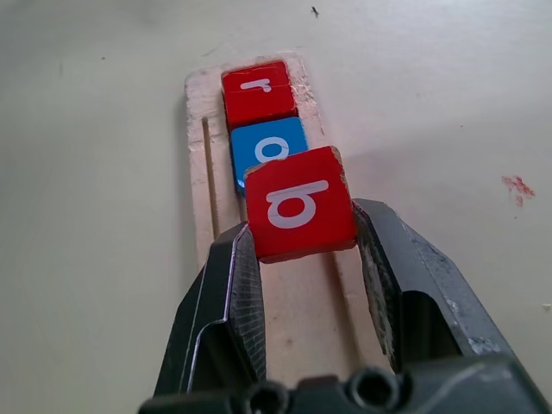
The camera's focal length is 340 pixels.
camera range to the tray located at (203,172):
14.6 centimeters
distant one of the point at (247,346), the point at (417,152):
the point at (417,152)
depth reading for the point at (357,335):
11.6 centimeters
